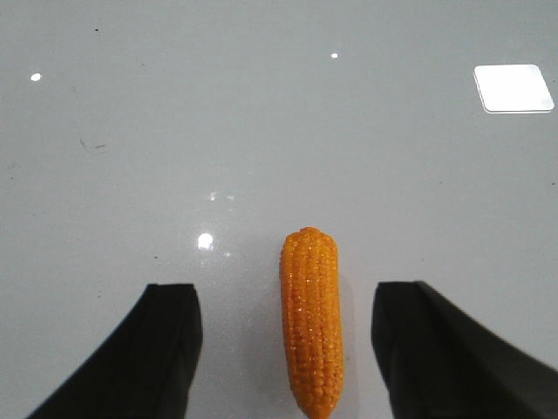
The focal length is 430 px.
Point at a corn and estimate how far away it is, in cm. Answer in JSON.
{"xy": [312, 335], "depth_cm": 29.5}
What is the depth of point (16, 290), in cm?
37.5
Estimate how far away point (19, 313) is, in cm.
36.2
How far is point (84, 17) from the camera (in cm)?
62.2
